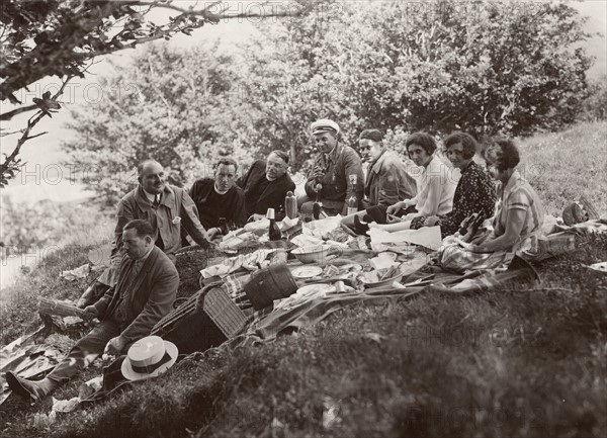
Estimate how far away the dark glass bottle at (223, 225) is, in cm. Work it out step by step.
Edges: (220, 217), (225, 234)
Actual size ≈ 27.0 cm
Size in pixels = √((225 - 220)² + (234 - 217)²) = 18 px
Focal length ≈ 570 px
Depth = focal length · actual size / size in pixels = 570 · 27.0 / 18 = 855.0 cm
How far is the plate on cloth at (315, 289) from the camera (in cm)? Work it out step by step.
Edges: (297, 289), (334, 289)
Actual size ≈ 34.8 cm
Size in pixels = 334 - 297 = 37 px
Depth = focal length · actual size / size in pixels = 570 · 34.8 / 37 = 536.1 cm
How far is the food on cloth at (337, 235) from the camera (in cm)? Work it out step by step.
Edges: (326, 233), (349, 237)
Actual size ≈ 28.8 cm
Size in pixels = √((349 - 326)² + (237 - 233)²) = 23 px
Depth = focal length · actual size / size in pixels = 570 · 28.8 / 23 = 713.7 cm
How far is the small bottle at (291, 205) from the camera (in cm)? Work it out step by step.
Edges: (291, 191), (290, 219)
Actual size ≈ 39.9 cm
Size in pixels = √((291 - 290)² + (219 - 191)²) = 28 px
Depth = focal length · actual size / size in pixels = 570 · 39.9 / 28 = 812.2 cm
